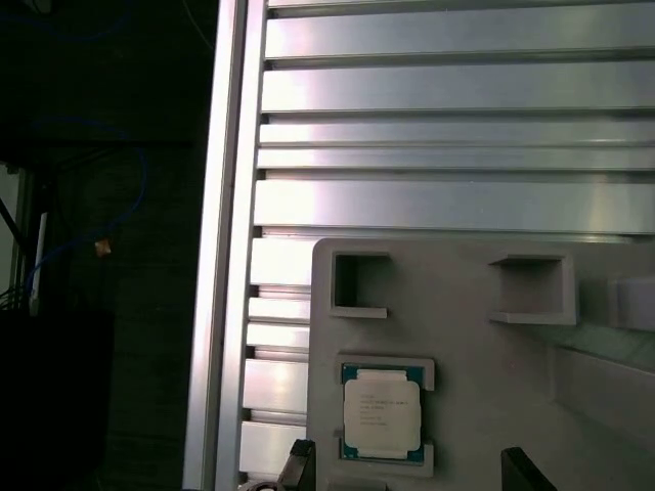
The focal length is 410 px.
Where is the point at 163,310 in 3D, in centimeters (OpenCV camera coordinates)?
(-51.2, 18.5, 126.5)

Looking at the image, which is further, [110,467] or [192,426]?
[110,467]

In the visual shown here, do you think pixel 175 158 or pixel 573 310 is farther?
pixel 175 158

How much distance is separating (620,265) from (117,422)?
1407 mm

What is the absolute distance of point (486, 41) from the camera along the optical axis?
0.263m

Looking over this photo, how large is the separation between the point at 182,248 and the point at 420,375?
1154 millimetres

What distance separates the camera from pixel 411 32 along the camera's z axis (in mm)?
267

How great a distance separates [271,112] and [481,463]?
0.261 m

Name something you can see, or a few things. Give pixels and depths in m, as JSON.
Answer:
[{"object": "cpu", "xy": [381, 412], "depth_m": 0.239}, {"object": "pale grey fixture plate", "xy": [481, 339], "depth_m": 0.249}]

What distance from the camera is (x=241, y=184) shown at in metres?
0.264

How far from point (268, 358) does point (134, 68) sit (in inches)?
54.72

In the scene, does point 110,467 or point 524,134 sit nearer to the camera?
point 524,134

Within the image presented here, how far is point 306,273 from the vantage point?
0.867 feet

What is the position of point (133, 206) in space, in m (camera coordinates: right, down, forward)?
(-0.621, -0.146, 1.297)

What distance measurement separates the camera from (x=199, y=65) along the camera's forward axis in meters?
1.309

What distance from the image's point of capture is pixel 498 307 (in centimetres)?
24.9

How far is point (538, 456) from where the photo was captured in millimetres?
247

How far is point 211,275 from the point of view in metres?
0.262
